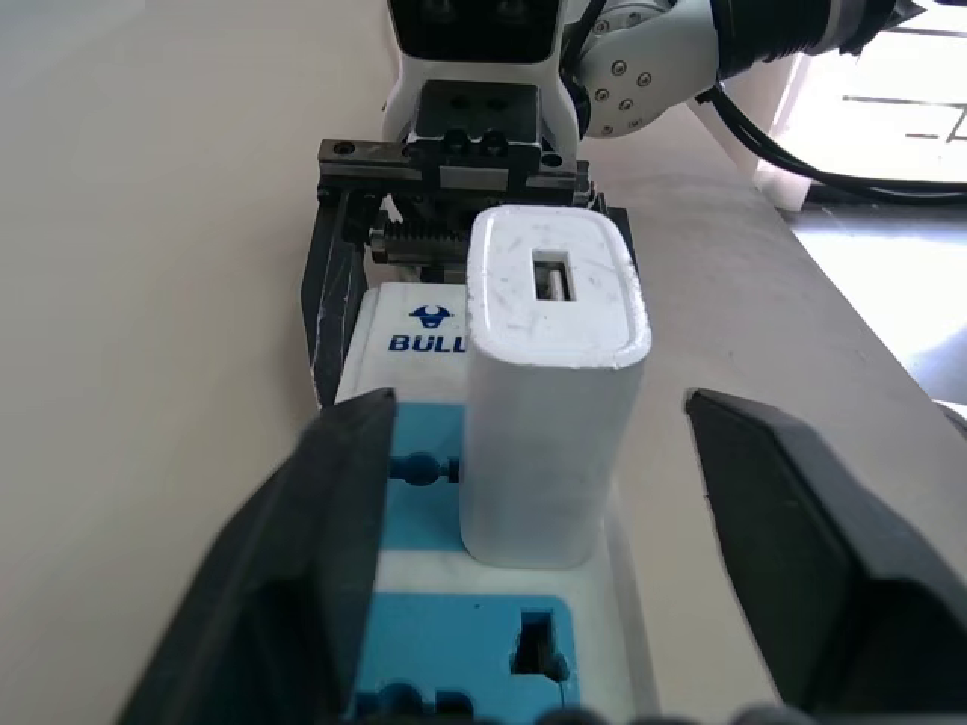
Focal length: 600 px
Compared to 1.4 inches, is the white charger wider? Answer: No
